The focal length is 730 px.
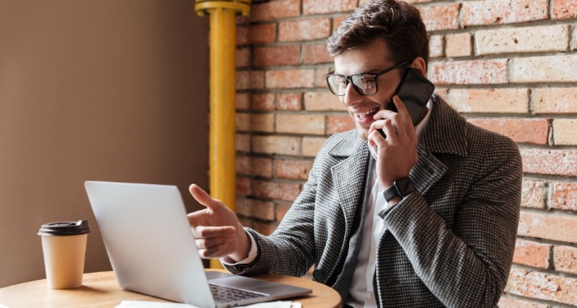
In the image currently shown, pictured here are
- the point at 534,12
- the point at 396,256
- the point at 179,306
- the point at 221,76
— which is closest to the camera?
the point at 179,306

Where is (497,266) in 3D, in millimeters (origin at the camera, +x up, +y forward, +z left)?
(-241, 1564, -448)

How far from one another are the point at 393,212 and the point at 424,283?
215mm

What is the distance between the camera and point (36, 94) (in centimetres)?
236

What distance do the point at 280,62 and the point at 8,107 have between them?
38.0 inches

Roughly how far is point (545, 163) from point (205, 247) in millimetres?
1018

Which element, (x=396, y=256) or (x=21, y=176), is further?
(x=21, y=176)

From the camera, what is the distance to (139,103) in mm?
2684

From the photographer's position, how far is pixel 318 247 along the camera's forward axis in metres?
1.89

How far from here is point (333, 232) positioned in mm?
1831

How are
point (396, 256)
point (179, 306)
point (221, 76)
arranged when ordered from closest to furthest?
point (179, 306), point (396, 256), point (221, 76)

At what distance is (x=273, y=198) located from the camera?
277 centimetres

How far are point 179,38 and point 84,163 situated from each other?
0.63m

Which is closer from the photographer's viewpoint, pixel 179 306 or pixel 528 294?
pixel 179 306

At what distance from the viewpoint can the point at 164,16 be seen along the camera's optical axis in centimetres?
275

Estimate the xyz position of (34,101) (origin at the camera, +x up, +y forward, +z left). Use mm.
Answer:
(169, 2350, 821)

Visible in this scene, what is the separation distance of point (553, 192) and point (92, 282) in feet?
4.03

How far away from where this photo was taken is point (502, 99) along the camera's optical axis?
2084 millimetres

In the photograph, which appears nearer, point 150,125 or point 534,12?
point 534,12

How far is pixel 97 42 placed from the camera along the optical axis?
2531 millimetres

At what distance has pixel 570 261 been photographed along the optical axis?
6.43 ft

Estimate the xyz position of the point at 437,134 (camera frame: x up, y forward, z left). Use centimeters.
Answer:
(5, 174, -36)

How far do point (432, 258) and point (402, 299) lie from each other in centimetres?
17
